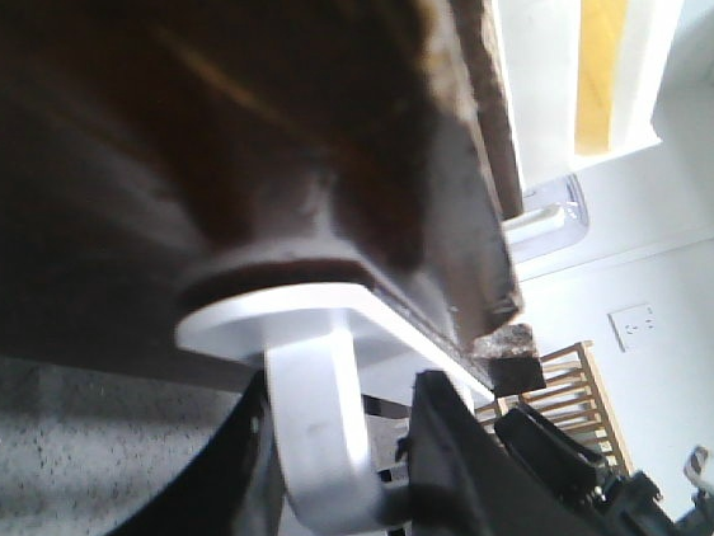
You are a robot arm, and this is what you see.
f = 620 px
Please determine whether the spot at (320,47) is closer to the camera than the spot at (341,339). Yes or no?
Yes.
Tell me how far it is between the spot at (163,417) and the spot at (261,243). Use centimetres.
28.3
Which lies at the greater depth: the spot at (163,417) or the spot at (501,24)?
spot at (163,417)
So how far away from us is the spot at (261,243) in this picture in centimetres?
8.5
Checking: how far is the spot at (460,227) from my camera right now in centimetres?
9.5
From the camera, how far is the spot at (316,292) in centimetres?
9.0
